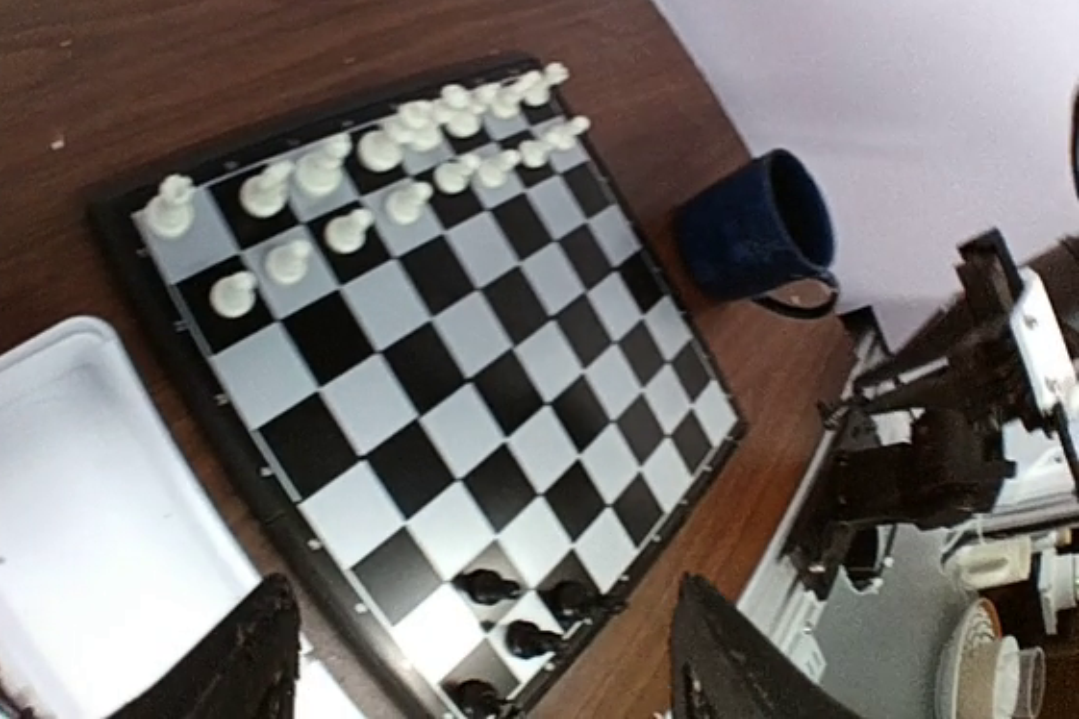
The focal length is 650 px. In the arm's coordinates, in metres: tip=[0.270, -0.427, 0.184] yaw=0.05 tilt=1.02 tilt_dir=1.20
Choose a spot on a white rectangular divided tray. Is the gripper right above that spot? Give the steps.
White rectangular divided tray: at (33, 525)
Where the gripper would land: (242, 578)
Gap right in the image ≈ -0.082 m
Gap up in the image ≈ 0.006 m
Image right, in the arm's axes = (cos(yaw), sin(yaw)) = (cos(0.05), sin(0.05)) = (0.999, 0.050)
Image up, in the arm's axes = (-sin(yaw), cos(yaw)) = (-0.050, 0.999)
Move = gap right × image right + gap up × image up = -0.082 × (0.999, 0.050) + 0.006 × (-0.050, 0.999) = (-0.082, 0.002) m
Goal = tip + move = (0.270, -0.427) + (-0.082, 0.002) = (0.188, -0.425) m
Distance to move = √((-0.082)² + 0.002²) = 0.082 m
Lined up (within 0.02 m)? 0.082 ≥ 0.02, so no
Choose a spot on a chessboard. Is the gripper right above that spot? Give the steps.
Chessboard: at (466, 406)
Where the gripper would land: (242, 578)
Gap right in the image ≈ 0.087 m
Gap up in the image ≈ 0.081 m
Image right, in the arm's axes = (cos(yaw), sin(yaw)) = (cos(0.05), sin(0.05)) = (0.999, 0.050)
Image up, in the arm's axes = (-sin(yaw), cos(yaw)) = (-0.050, 0.999)
Move = gap right × image right + gap up × image up = 0.087 × (0.999, 0.050) + 0.081 × (-0.050, 0.999) = (0.083, 0.085) m
Goal = tip + move = (0.270, -0.427) + (0.083, 0.085) = (0.353, -0.342) m
Distance to move = √(0.083² + 0.085²) = 0.119 m
Lined up (within 0.02 m)? 0.119 ≥ 0.02, so no
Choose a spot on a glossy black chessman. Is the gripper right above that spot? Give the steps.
Glossy black chessman: at (483, 585)
Where the gripper would land: (242, 578)
Gap right in the image ≈ 0.098 m
Gap up in the image ≈ 0.002 m
Image right, in the arm's axes = (cos(yaw), sin(yaw)) = (cos(0.05), sin(0.05)) = (0.999, 0.050)
Image up, in the arm's axes = (-sin(yaw), cos(yaw)) = (-0.050, 0.999)
Move = gap right × image right + gap up × image up = 0.098 × (0.999, 0.050) + 0.002 × (-0.050, 0.999) = (0.098, 0.007) m
Goal = tip + move = (0.270, -0.427) + (0.098, 0.007) = (0.368, -0.420) m
Distance to move = √(0.098² + 0.007²) = 0.098 m
Lined up (within 0.02 m)? 0.098 ≥ 0.02, so no
